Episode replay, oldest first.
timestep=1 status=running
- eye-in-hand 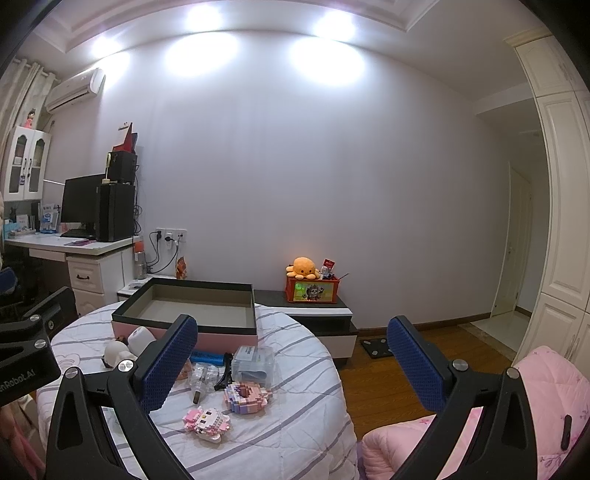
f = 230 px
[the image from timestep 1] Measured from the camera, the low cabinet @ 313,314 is 128cm away.
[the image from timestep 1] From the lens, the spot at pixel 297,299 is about 142cm away.
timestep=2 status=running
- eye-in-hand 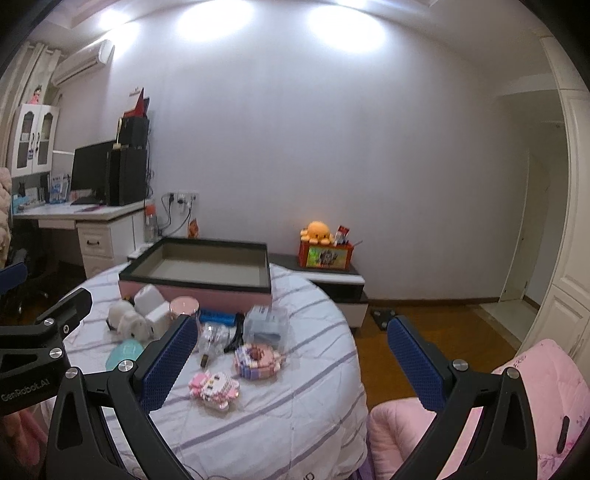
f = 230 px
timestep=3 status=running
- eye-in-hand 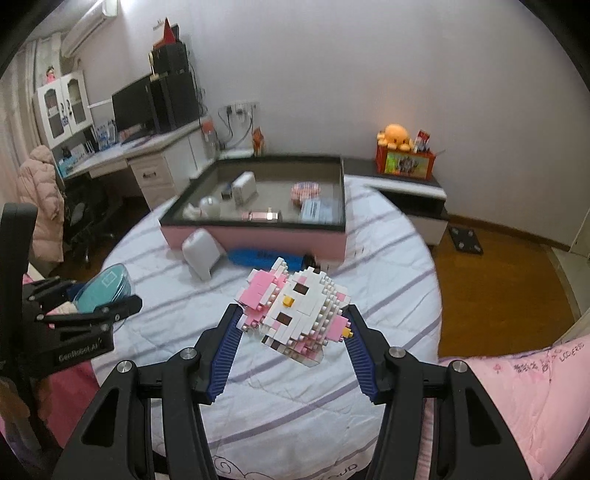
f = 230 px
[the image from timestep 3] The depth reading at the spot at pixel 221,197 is 44cm.
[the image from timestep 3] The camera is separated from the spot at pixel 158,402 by 17cm.
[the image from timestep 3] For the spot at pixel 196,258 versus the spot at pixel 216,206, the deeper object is the spot at pixel 216,206.
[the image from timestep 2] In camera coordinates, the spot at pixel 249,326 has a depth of 28cm.
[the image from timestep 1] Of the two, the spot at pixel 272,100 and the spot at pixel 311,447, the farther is the spot at pixel 272,100.
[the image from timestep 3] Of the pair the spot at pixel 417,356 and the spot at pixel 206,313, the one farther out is the spot at pixel 206,313.
